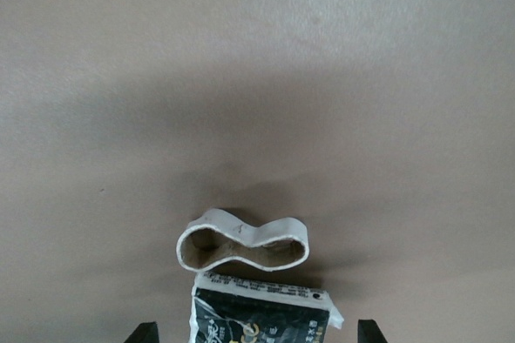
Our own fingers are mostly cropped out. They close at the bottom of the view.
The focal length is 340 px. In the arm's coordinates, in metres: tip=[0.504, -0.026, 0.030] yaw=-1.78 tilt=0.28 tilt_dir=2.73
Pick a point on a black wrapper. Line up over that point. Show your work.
Black wrapper: at (259, 332)
Going straight down, the gripper lands at: (261, 305)
Offset right in the picture ≈ -0.001 m
Offset up in the picture ≈ -0.014 m
Picture right, in the arm's axes = (cos(yaw), sin(yaw)) = (cos(-1.78), sin(-1.78)) = (-0.208, -0.978)
Picture up, in the arm's axes = (-sin(yaw), cos(yaw)) = (0.978, -0.208)
Move = offset right * picture right + offset up * picture up = -0.001 * (-0.208, -0.978) + (-0.014) * (0.978, -0.208) = (-0.013, 0.004) m
Goal = tip + move = (0.504, -0.026) + (-0.013, 0.004) = (0.491, -0.022) m
Distance to move = sqrt((-0.013)^2 + 0.004^2) = 0.014 m
Lined up before the move (within 0.02 m)? 0.014 < 0.02, so yes
